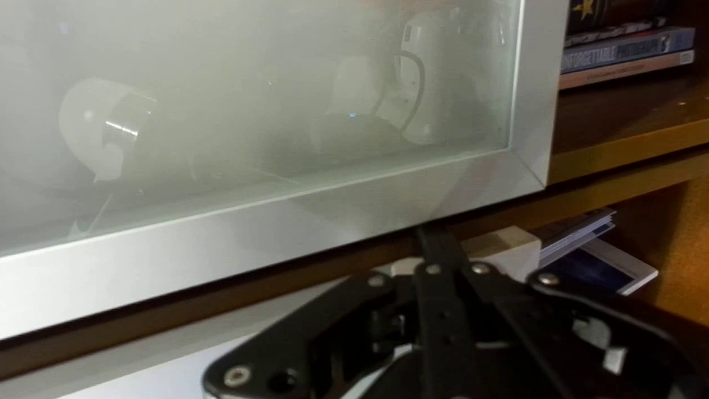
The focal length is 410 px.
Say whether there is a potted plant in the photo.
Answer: No, there is no potted plant in view.
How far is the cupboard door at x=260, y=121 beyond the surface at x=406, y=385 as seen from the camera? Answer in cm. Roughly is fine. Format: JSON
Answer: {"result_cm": 5}
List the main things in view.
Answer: Framed glass panel, wooden shelves, books, black gripper
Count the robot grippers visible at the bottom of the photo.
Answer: There is one gripper.
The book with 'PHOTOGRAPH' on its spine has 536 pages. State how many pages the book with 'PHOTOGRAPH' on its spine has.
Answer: It has 536 pages.
